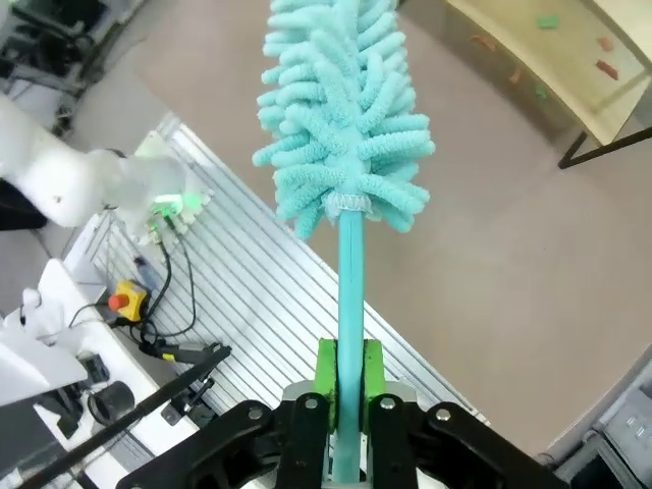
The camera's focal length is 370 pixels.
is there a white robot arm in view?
Yes, on the left
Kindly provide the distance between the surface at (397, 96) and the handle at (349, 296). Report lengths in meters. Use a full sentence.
A string stretched from the surface at (397, 96) to the handle at (349, 296) would measure 0.076 m.
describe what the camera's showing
A gripper with green fingertips holds a teal fluffy duster upright above a lab floor, with a slatted metal table and a white robot arm to the left.
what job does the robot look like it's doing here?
Holding a duster, maybe for dusting
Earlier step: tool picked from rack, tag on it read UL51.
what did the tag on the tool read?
UL51
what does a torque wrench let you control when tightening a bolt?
The torque applied to it
